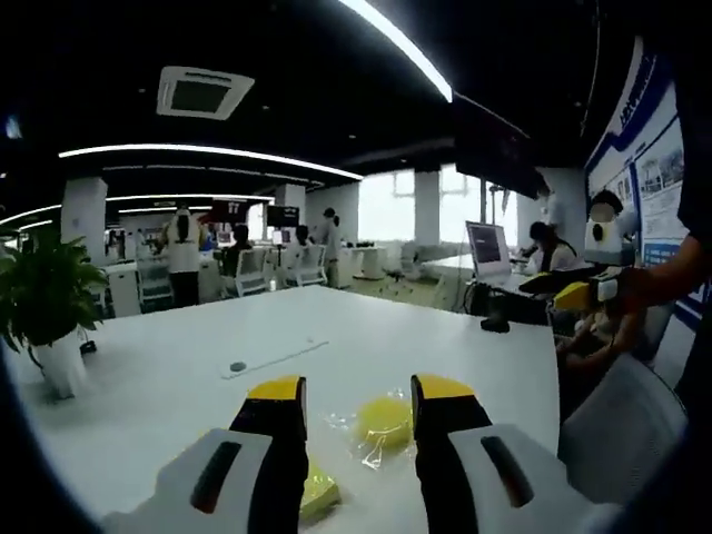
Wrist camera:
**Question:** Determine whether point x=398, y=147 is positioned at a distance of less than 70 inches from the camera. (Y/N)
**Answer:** N

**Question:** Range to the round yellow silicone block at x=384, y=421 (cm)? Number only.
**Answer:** 26.3

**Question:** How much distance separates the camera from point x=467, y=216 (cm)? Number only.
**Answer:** 449.3

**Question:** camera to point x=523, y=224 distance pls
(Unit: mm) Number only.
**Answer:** 3605

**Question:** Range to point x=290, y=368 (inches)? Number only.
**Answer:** 17.9

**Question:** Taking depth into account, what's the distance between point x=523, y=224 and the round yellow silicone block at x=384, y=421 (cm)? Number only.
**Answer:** 462.5

